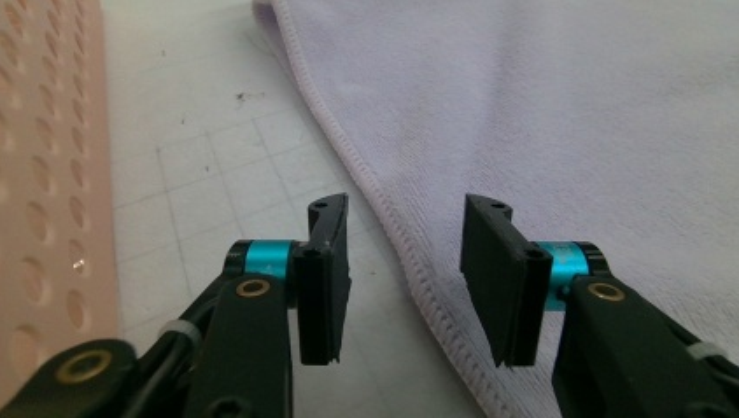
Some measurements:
How far does the spot at pixel (207,144) lie from the point of view of this shot in meters? Leave out the unit.

0.154

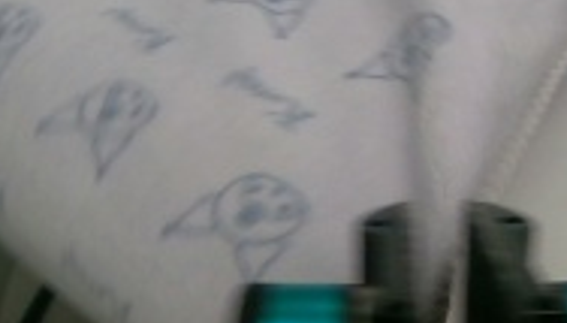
How far does the spot at pixel (179,101) lie from the point of view of this shot in meters? Leave out the unit.

0.156

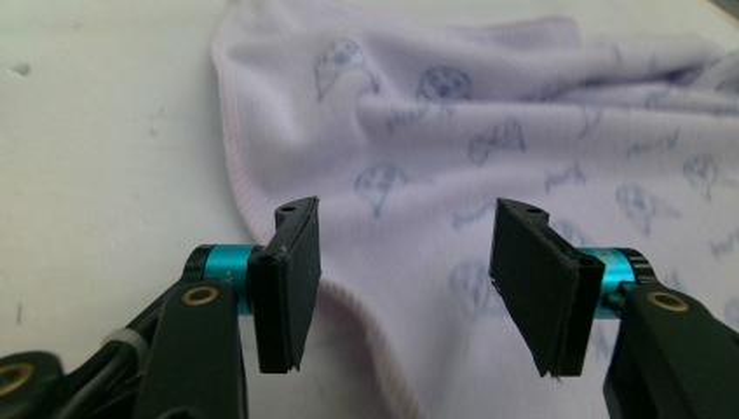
How far does the spot at pixel (631,358) lie from the point of view of this shot in meters? Leave out the unit.

0.064

